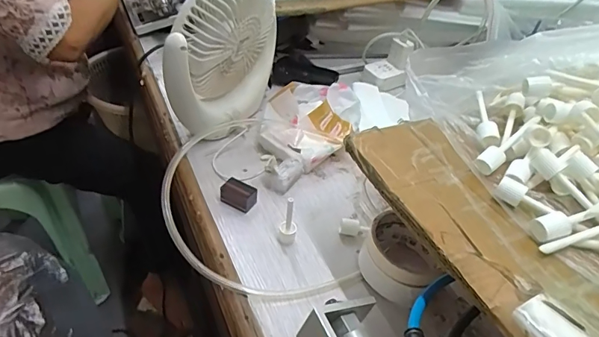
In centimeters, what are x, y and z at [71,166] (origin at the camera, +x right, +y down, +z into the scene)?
(-45.2, -0.4, 84.8)

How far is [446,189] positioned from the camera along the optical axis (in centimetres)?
36.2

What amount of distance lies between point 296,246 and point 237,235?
0.070m

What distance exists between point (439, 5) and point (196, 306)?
85.3 centimetres

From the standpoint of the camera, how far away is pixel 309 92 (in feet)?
2.049

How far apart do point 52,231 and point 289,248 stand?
0.804 meters

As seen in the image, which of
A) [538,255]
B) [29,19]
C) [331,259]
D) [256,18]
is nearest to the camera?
[538,255]

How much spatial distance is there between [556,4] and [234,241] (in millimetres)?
796

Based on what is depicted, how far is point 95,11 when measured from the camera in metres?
0.702

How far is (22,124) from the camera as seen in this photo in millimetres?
788

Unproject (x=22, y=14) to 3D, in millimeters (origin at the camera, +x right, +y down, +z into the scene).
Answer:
(-397, -222, 615)

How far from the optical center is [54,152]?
0.828 metres

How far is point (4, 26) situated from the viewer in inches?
24.50

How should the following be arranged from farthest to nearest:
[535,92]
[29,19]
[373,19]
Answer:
[373,19] > [29,19] > [535,92]

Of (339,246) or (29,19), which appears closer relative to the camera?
(339,246)

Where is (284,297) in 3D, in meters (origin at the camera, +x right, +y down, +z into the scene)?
(-0.014, 0.129, 0.426)

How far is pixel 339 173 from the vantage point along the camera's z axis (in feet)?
1.898

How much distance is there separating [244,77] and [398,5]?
14.23 inches

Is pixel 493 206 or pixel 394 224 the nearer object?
pixel 493 206

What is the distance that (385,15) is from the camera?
2.732ft

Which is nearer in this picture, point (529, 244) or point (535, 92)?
point (529, 244)

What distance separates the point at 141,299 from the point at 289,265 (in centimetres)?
76.6

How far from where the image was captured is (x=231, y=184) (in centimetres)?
51.2
